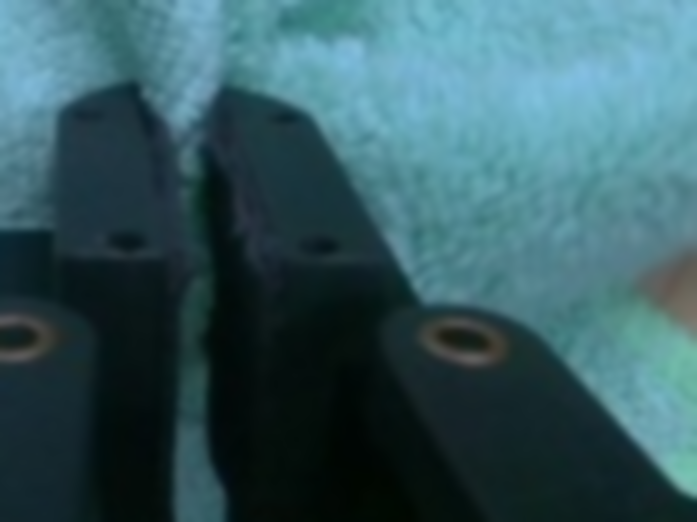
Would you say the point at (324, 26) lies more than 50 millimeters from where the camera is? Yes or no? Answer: Yes.
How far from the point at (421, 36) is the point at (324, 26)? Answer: 11 millimeters.
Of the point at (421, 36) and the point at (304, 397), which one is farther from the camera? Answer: The point at (421, 36).
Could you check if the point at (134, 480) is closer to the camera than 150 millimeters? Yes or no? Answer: Yes.
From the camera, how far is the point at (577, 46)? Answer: 123 millimeters.
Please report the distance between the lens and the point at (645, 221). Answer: 115 millimeters.
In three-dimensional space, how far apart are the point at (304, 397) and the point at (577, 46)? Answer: 61 millimeters.
